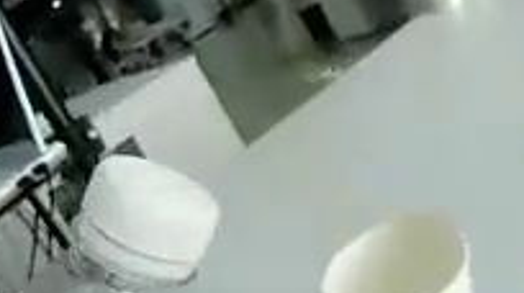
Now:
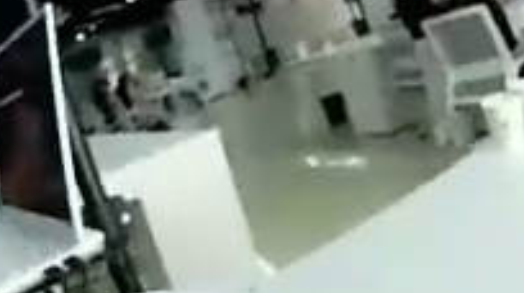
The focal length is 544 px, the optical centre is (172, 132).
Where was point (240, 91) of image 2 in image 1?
[223, 23]
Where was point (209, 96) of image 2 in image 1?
[194, 35]
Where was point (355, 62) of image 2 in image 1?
out of view
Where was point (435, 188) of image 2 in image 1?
[382, 52]
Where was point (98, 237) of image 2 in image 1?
[60, 146]
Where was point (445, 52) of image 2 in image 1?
out of view
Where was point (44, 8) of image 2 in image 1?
out of view
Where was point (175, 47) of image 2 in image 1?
out of view
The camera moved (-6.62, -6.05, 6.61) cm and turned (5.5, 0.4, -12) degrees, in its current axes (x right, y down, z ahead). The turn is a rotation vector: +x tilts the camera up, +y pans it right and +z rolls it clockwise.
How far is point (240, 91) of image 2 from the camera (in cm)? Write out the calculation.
Match in image 1: (223, 23)
Lens distortion: small
With the camera's turn undone = (223, 23) rotated by (-5.5, -0.4, 12) degrees = (234, 88)
Disparity in x = 234 - 240 = -6 px, too small to triangulate
Depth by eye ~ 490.2 cm
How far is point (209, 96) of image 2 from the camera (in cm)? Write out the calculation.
Match in image 1: (194, 35)
Lens distortion: small
With the camera's turn undone = (194, 35) rotated by (-5.5, -0.4, 12) degrees = (204, 94)
Disparity in x = 204 - 209 = -5 px, too small to triangulate
Depth by eye ~ 503.5 cm
